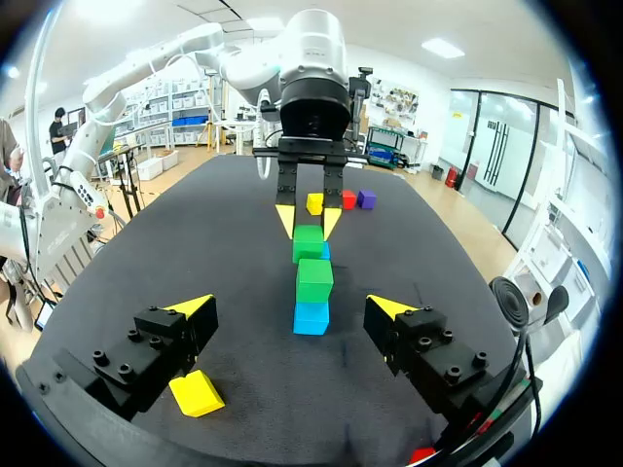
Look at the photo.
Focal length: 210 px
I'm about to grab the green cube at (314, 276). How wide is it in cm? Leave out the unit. 3.1
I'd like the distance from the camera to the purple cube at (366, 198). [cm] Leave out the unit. 41.3
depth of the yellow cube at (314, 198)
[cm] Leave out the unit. 37.6
